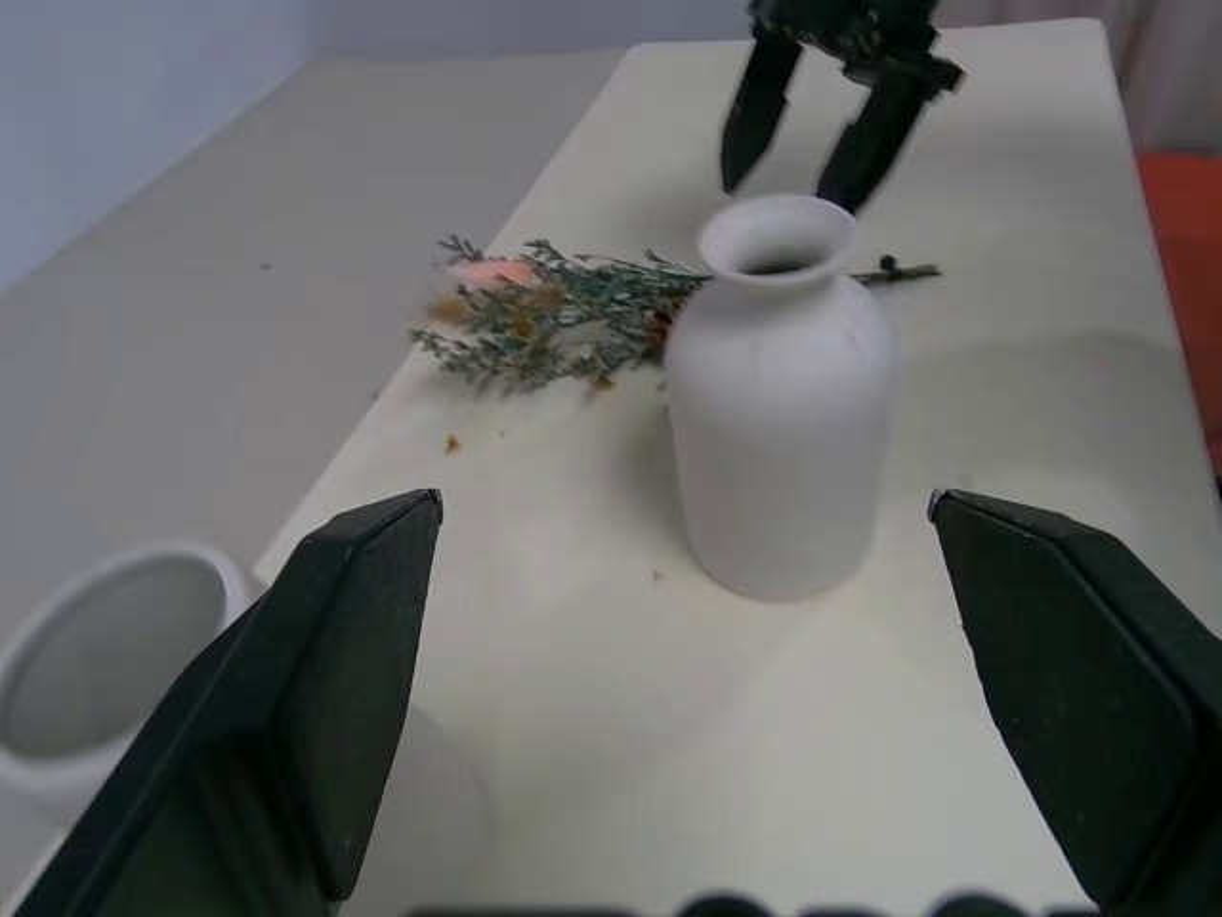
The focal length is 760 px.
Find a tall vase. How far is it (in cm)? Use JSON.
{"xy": [783, 352], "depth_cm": 21.5}
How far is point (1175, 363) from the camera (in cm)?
32.3
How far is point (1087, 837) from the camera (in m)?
0.069
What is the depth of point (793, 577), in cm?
27.2
